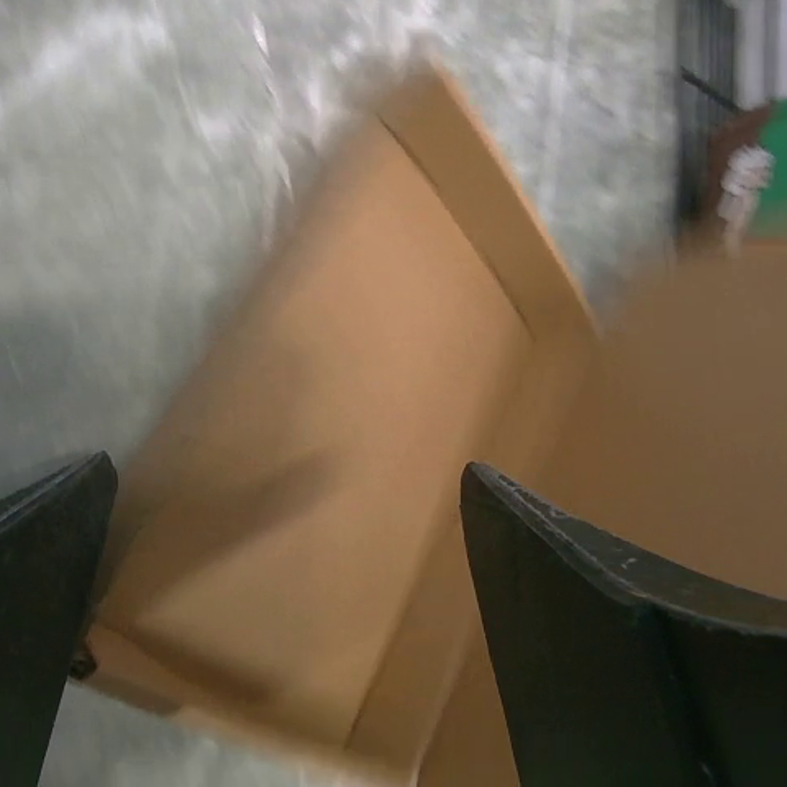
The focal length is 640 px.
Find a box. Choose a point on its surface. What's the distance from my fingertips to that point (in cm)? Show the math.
Where the fingertips would meet: at (283, 474), depth ≈ 14.9 cm
Box: at (287, 607), depth ≈ 20.3 cm
Ahead = object depth − fingertip depth = 20.3 − 14.9 = 5.4 cm
Right of the fingertips ≈ -0.1 cm
Down from the fingertips ≈ 4.9 cm
Straight-line distance = √(ahead² + right² + down²) = √(5.4² + (-0.1)² + 4.9²) = 7.3 cm
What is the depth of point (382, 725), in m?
0.221
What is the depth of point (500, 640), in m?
0.117
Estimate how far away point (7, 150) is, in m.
0.147
